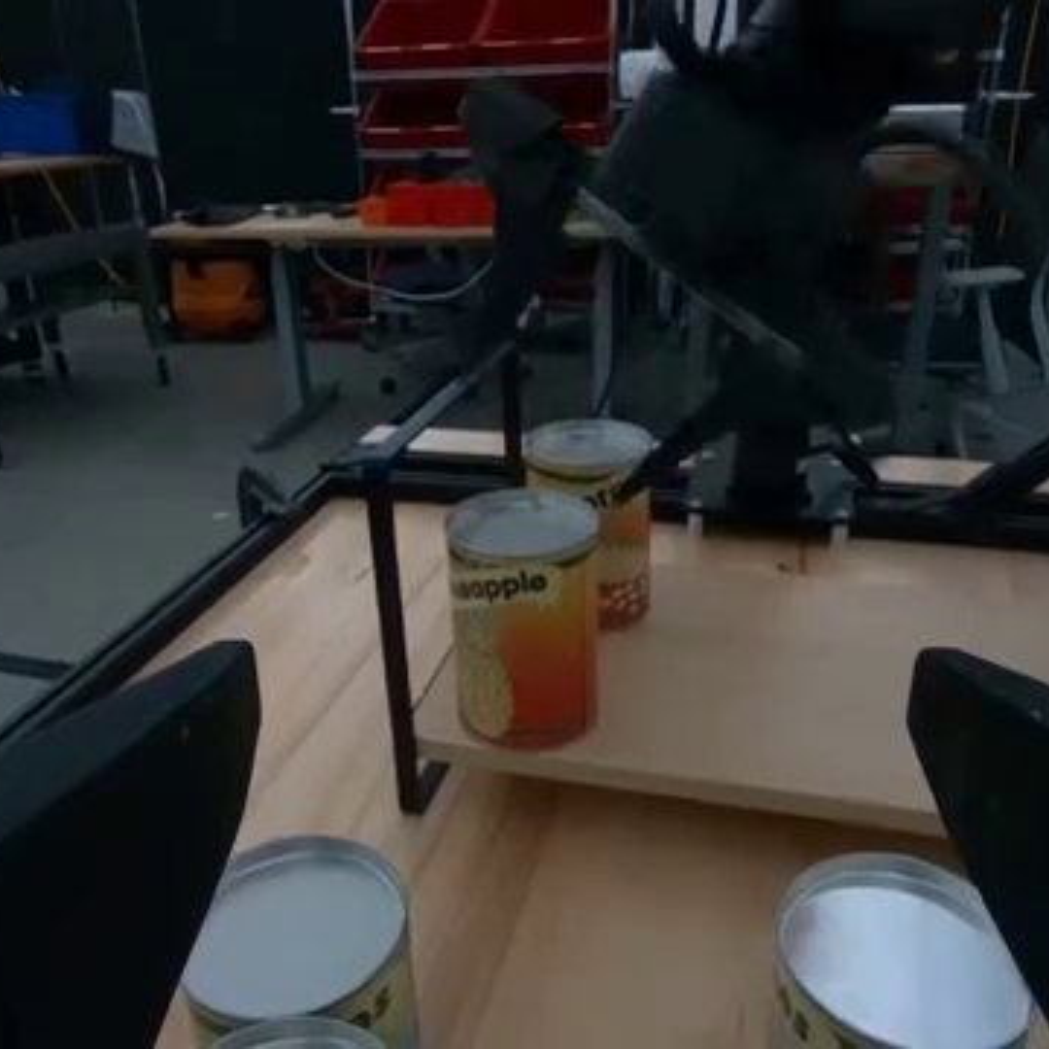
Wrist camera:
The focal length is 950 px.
Question: Seen by the camera, which item is not farther left, the multicoloured can at (520,534) or the corn can at (304,936)?
Answer: the multicoloured can

Question: Imagine walking toward the camera from a point far beyond both objects along its line of sight. Which would you reach second, the multicoloured can at (520,534) or the corn can at (304,936)?
Answer: the corn can

Question: A robot reported the multicoloured can at (520,534) as the less distant object compared with the corn can at (304,936). Was that report accurate?
Answer: no

Question: On a slide of this picture viewed from its reverse side, which way from the corn can at (304,936) is the multicoloured can at (520,534), left or right?
Answer: left

Question: Printing this photo line by line beginning at the top, would the multicoloured can at (520,534) start printing earlier than the corn can at (304,936)?
Answer: yes

